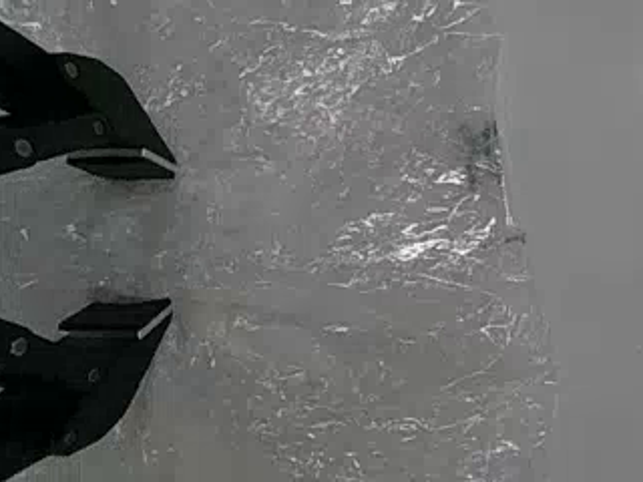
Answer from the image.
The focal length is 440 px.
320 mm: is point (601, 416) farther than that from the camera? -> no
Is point (410, 49) in excess of 360 mm from the lens? -> no
Find the distance between point (623, 135) and the camera. -> It's about 183 mm away.
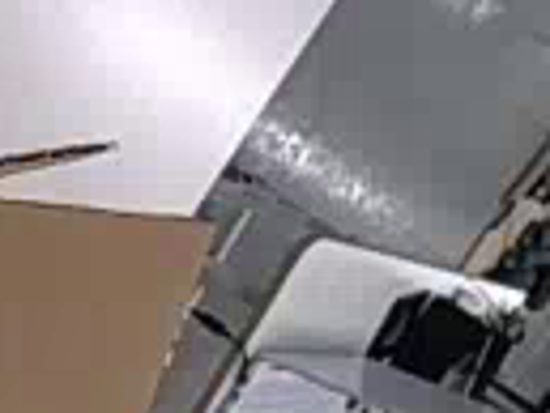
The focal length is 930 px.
200 mm: is point (142, 329) farther than that from the camera? -> yes
Is point (125, 253) in excess of 400 mm from the lens? -> no
Find the distance between point (70, 270) and the camera. -> It's about 278 mm away.
